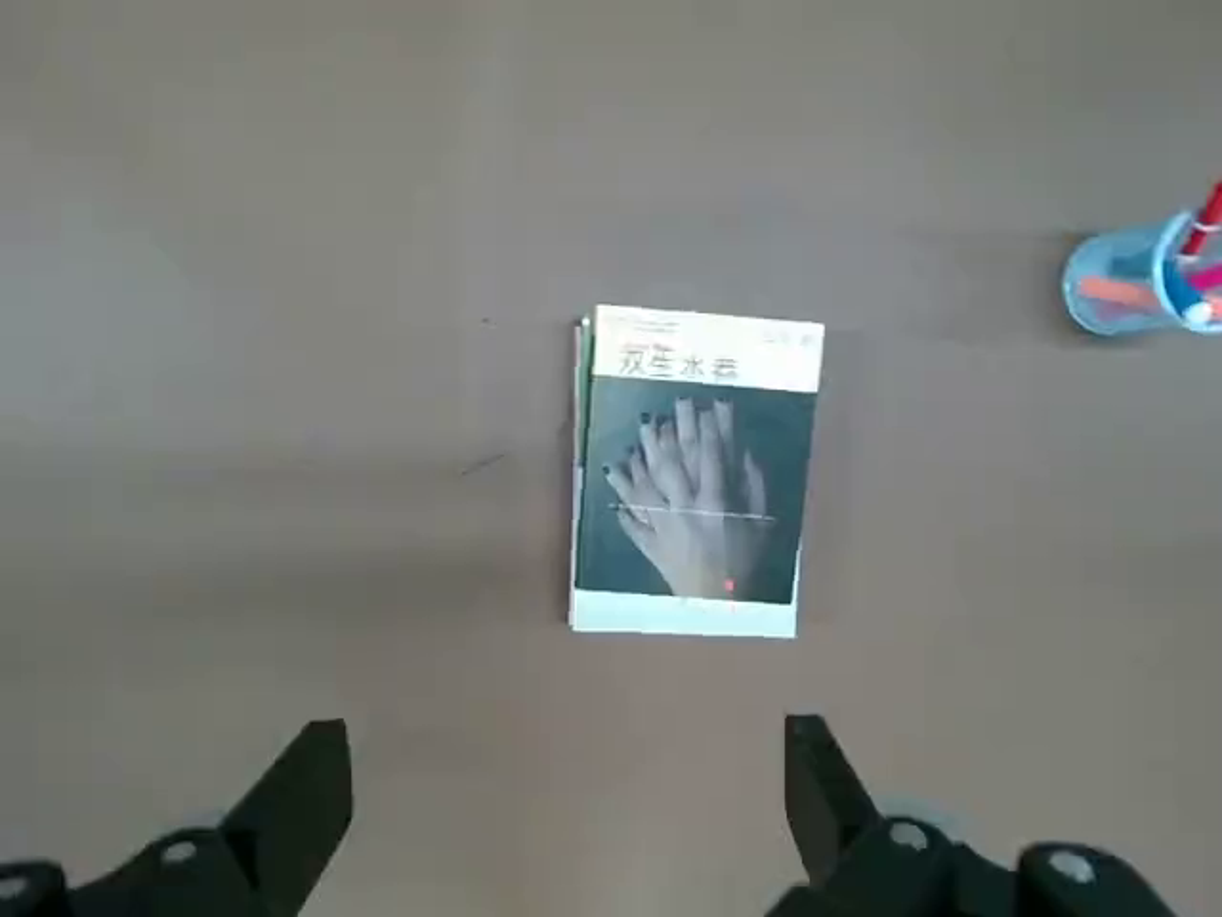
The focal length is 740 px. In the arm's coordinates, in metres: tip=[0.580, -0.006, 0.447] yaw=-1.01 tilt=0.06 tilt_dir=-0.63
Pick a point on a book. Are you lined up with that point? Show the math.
Book: at (694, 402)
Spot straight below the gripper: (573, 483)
Gap right in the image ≈ 0.089 m
Gap up in the image ≈ 0.061 m
Image right, in the arm's axes = (cos(yaw), sin(yaw)) = (cos(-1.01), sin(-1.01)) = (0.532, -0.847)
Image up, in the arm's axes = (-sin(yaw), cos(yaw)) = (0.847, 0.532)
Move = gap right × image right + gap up × image up = 0.089 × (0.532, -0.847) + 0.061 × (0.847, 0.532) = (0.099, -0.043) m
Goal = tip + move = (0.580, -0.006) + (0.099, -0.043) = (0.679, -0.049) m
Length of the move = √(0.099² + (-0.043)²) = 0.108 m
Lined up (within 0.02 m)? 0.108 ≥ 0.02, so no
